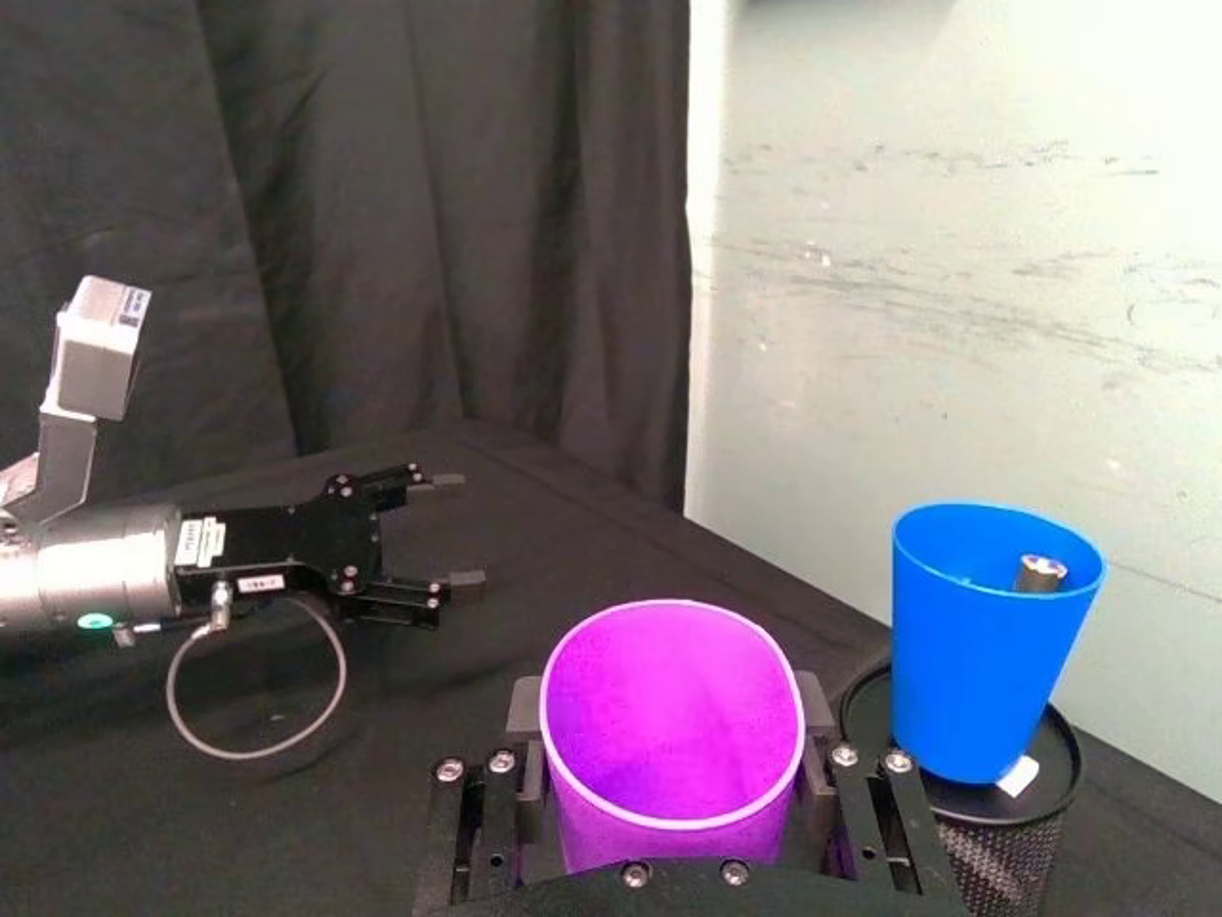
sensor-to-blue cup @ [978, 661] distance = 22.7 cm
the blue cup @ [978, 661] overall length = 9.3 cm
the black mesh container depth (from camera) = 24.6 cm
